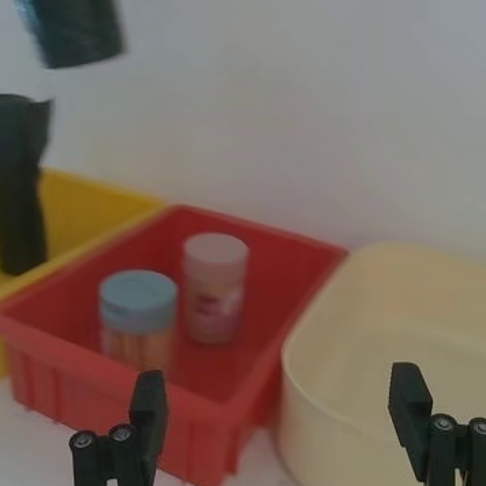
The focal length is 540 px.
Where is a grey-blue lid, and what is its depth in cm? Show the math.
Position in the image: (138, 296)
Edge pixels: (100, 302), (176, 302)
Size in pixels = 176 - 100 = 76 px
Actual size ≈ 4.6 cm
Distance from the camera = focal length * actual size / size in pixels = 540 * 4.6 / 76 = 32.7 cm
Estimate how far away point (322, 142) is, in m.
0.514
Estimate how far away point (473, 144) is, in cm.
45.1
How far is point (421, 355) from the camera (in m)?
0.442
